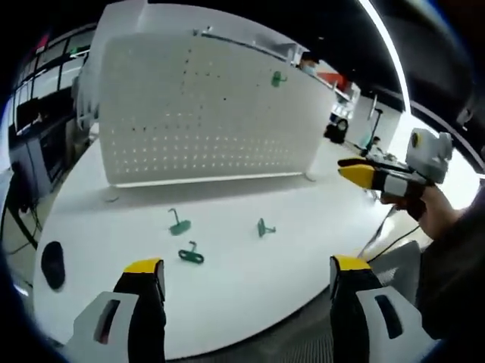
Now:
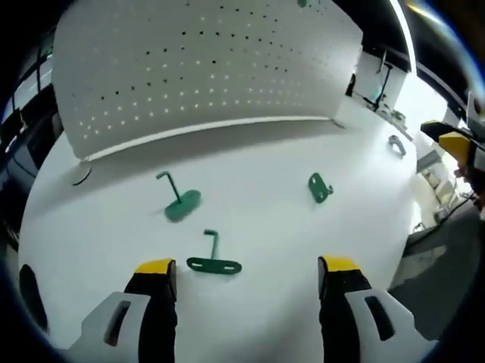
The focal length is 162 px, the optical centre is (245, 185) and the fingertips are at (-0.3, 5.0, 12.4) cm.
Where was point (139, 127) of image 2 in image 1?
[156, 174]
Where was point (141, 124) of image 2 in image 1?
[158, 172]
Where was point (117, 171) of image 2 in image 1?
[139, 201]
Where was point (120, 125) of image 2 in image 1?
[143, 170]
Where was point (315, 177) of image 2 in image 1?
[261, 221]
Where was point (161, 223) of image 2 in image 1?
[164, 235]
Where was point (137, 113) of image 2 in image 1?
[156, 164]
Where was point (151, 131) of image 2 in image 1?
[164, 178]
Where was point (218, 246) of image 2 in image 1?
[195, 250]
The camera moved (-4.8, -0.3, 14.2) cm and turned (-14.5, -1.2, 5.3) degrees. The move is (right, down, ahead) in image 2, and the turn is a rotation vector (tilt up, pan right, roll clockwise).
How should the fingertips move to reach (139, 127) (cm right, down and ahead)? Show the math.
Match in image 1: (156, 174)
Lens distortion: too large to triangulate
Depth ~ 21.2 cm
Right of the camera ~ -17.3 cm
Down from the camera ~ -9.5 cm
From the fingertips = (right, down, depth) - fingertips = (-17.3, -9.5, 21.2) - (-0.3, 5.0, 12.4) = (-17.0, -14.5, 8.8) cm
Is that point where the fingertips would close? no
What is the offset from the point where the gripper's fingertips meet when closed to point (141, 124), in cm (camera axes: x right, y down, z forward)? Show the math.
Match in image 1: (158, 172)
Lens distortion: too large to triangulate
Depth ~ 21.1 cm
Right of the camera ~ -17.0 cm
Down from the camera ~ -10.0 cm
From the fingertips = (right, down, depth) - fingertips = (-17.0, -10.0, 21.1) - (-0.3, 5.0, 12.4) = (-16.7, -15.0, 8.7) cm
Is that point where the fingertips would close? no
